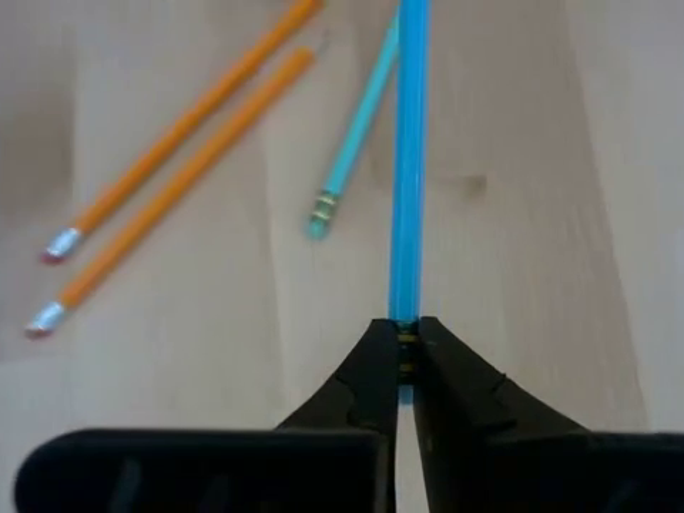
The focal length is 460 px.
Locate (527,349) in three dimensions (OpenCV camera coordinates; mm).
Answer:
(73, 37, 178)

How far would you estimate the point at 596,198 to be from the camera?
0.184m

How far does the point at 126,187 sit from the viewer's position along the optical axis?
213 millimetres

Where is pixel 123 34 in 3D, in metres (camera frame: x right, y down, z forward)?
(-0.108, -0.109, 0.232)

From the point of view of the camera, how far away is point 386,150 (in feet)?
0.659

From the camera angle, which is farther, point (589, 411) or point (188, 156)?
point (188, 156)

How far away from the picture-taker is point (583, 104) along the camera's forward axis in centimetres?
19.2

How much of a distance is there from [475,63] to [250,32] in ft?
0.349

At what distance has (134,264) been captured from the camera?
20.9cm

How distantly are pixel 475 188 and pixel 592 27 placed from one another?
3.54 inches

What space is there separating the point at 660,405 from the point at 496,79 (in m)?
0.147

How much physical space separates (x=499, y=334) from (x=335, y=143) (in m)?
0.107

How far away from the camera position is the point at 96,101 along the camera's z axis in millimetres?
227

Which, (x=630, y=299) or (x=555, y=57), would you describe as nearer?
(x=630, y=299)

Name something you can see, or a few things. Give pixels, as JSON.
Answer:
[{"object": "light-blue pencil", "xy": [403, 157]}]

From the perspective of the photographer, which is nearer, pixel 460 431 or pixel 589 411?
pixel 460 431

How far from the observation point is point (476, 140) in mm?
196

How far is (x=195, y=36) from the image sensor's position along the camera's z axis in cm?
22.5
